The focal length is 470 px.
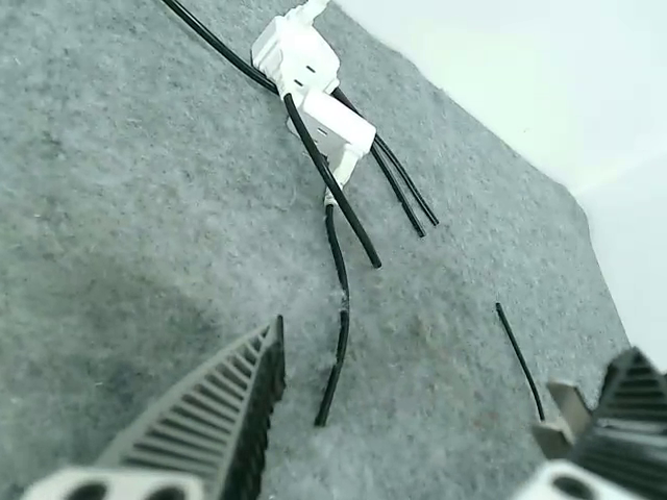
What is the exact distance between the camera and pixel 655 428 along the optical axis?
84 mm

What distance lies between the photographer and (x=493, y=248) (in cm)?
42.4

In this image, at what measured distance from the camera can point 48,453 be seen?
0.139 metres

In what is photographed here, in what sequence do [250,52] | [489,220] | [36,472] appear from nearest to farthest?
[36,472]
[250,52]
[489,220]

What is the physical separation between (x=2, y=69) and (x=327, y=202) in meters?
0.164

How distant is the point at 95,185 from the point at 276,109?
5.20 inches

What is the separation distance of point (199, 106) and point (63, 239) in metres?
0.106

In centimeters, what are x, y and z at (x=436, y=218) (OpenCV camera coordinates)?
(8.2, -2.6, 36.7)

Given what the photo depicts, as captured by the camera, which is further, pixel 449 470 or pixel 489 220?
pixel 489 220

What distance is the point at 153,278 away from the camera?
0.184m

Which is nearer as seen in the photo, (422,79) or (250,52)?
(250,52)

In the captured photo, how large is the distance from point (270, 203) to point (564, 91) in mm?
433

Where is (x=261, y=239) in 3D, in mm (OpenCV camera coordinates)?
(-35, -6, 232)

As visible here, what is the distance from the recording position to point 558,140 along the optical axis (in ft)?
1.957

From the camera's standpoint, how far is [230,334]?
198 mm

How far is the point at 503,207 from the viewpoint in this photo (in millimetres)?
484

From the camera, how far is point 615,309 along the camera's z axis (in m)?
0.607

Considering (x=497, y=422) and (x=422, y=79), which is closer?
(x=497, y=422)

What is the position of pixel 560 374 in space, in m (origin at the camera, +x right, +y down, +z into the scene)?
(0.198, 0.107, 0.409)

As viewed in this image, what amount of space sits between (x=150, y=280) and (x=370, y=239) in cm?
15.1

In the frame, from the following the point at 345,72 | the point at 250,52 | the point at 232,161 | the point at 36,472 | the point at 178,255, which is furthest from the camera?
the point at 345,72

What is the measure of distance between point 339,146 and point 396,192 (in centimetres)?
7.6

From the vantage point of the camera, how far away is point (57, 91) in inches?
7.42
